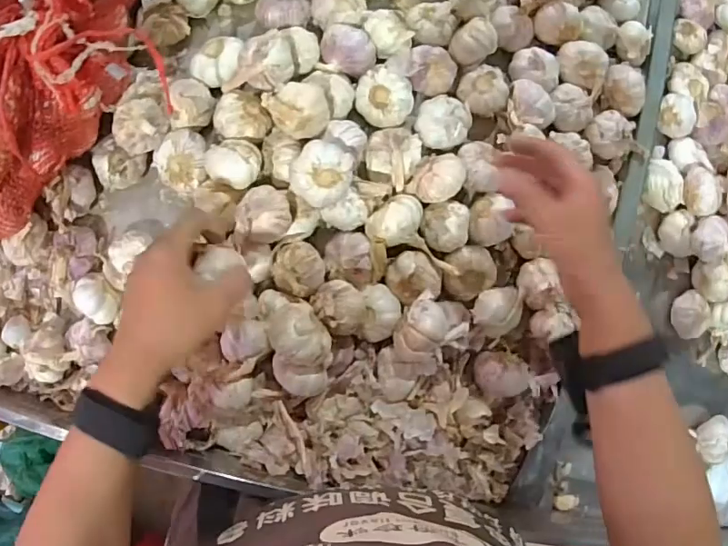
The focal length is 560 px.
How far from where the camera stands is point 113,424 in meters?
0.326

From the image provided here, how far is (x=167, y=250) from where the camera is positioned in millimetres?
389

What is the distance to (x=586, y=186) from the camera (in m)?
0.394

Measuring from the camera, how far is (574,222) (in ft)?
1.248

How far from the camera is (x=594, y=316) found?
0.371 m

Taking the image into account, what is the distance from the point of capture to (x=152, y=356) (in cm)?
34.8

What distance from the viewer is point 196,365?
1.610 feet
